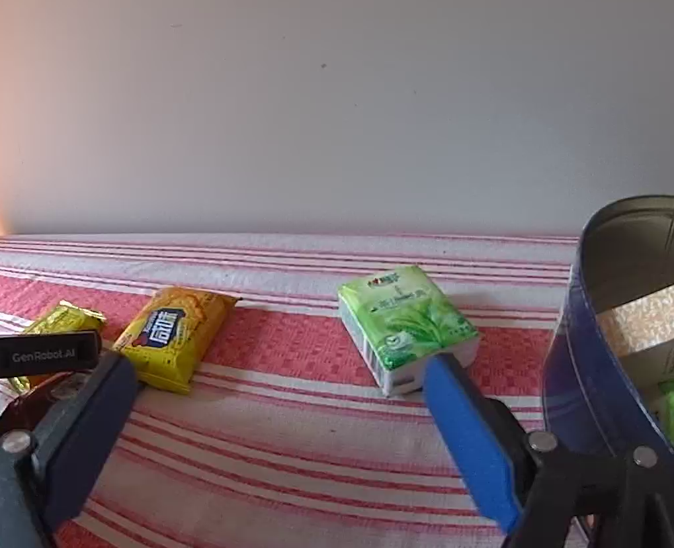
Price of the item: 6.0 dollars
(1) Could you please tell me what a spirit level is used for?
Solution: A spirit level is used to check whether a surface is perfectly horizontal or vertical.
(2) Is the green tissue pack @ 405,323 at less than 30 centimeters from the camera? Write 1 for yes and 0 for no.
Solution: 1
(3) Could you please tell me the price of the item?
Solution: 6.0 dollars
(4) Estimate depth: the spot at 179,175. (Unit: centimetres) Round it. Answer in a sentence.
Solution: Measured from the camera, the spot at 179,175 is 35 centimeters away.
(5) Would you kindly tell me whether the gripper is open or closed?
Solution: The gripper is open.
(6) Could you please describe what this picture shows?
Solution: A gripper with two blue-padded fingers reaches over a red-and-white striped cloth holding a green packet, some yellow snack packets and a dark blue container, with a plain pale wall behind.
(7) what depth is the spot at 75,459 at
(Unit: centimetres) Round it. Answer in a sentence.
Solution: The spot at 75,459 appears at a camera distance of 7 centimeters.
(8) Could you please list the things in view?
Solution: Green packet, yellow snack packets, blue container, striped cloth, gripper fingers, wall
